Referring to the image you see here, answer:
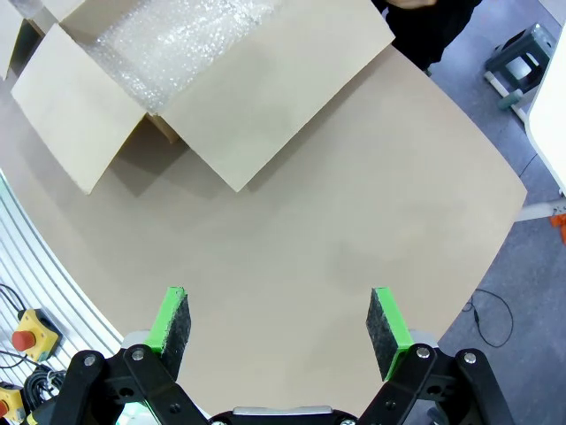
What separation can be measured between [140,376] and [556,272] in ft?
7.112

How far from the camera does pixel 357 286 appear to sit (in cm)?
40.9

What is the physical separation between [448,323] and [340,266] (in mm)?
193

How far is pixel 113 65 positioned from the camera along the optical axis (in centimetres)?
39.3

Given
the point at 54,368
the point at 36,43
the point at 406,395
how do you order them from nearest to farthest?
the point at 406,395 < the point at 36,43 < the point at 54,368

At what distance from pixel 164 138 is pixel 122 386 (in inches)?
15.15

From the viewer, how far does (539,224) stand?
1.423 m

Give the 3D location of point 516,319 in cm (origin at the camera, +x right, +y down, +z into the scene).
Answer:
(126.7, 54.3, 134.8)

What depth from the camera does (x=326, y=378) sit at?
39.2 cm

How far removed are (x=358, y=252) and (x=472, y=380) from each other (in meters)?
0.340

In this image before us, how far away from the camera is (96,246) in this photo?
1.278ft

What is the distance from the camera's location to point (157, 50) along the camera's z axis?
0.413m

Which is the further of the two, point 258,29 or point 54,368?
point 54,368

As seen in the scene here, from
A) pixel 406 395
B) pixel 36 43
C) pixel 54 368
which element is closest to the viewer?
pixel 406 395

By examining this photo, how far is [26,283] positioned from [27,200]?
0.249 m

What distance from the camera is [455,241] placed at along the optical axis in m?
0.426

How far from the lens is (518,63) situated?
55.99 inches

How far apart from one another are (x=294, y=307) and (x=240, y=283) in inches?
2.98

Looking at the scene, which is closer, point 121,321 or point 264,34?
point 264,34

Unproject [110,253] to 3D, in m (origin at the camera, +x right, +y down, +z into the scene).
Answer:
(-0.236, 0.047, 0.390)

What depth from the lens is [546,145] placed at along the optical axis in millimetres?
472

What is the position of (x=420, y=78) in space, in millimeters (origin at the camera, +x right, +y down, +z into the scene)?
(222, -228, 452)

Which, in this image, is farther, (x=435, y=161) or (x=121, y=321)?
(x=435, y=161)
